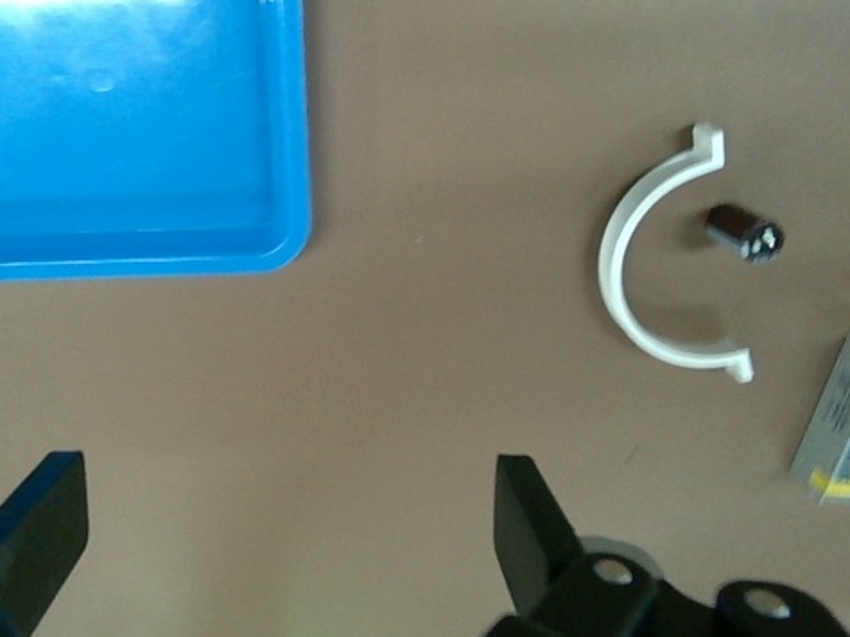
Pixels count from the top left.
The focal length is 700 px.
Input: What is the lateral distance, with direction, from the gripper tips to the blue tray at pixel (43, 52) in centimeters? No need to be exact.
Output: left by 18 cm
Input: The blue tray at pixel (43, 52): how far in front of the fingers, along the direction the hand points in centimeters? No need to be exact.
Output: 31 cm
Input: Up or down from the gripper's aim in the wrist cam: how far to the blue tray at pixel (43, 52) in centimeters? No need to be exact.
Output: up by 15 cm
